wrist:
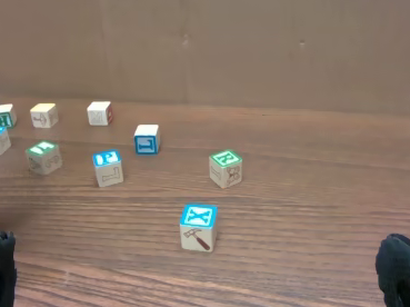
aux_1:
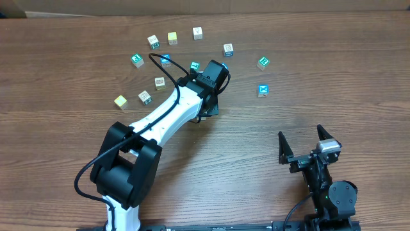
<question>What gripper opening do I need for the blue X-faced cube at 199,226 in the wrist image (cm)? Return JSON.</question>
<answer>{"estimate_cm": 3.0}</answer>
